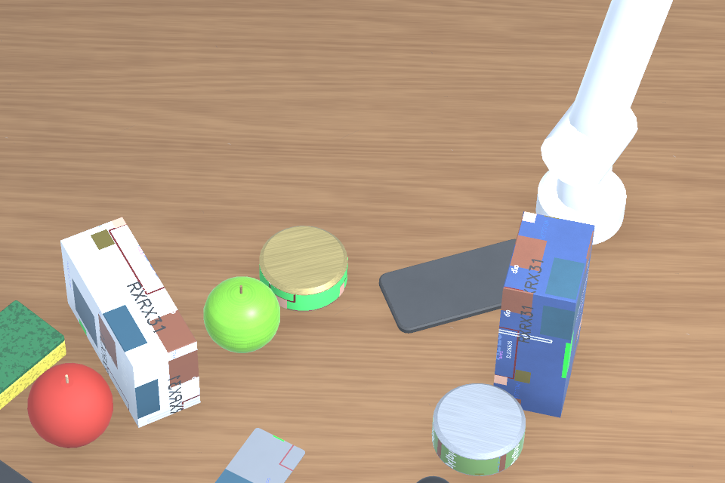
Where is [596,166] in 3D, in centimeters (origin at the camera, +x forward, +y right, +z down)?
(234.9, 22.1, -7.1)

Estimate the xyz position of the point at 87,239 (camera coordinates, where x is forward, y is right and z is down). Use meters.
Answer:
(2.317, -0.256, -0.002)

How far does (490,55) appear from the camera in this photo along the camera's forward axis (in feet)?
8.554

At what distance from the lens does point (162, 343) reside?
224.3 centimetres

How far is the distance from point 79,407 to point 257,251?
0.942 feet

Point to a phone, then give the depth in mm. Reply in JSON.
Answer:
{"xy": [448, 287], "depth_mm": 2401}

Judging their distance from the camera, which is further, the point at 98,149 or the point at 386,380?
the point at 98,149

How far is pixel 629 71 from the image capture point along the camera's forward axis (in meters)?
2.258

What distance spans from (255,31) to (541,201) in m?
0.387

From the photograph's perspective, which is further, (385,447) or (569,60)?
(569,60)

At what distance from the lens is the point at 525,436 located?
230.2cm

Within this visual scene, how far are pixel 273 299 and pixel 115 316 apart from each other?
15.8 cm

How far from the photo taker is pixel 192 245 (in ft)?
8.002

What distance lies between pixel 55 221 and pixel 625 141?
0.565m

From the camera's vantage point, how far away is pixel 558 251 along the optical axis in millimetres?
2215

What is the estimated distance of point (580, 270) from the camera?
86.68 inches

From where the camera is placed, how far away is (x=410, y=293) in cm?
239.5
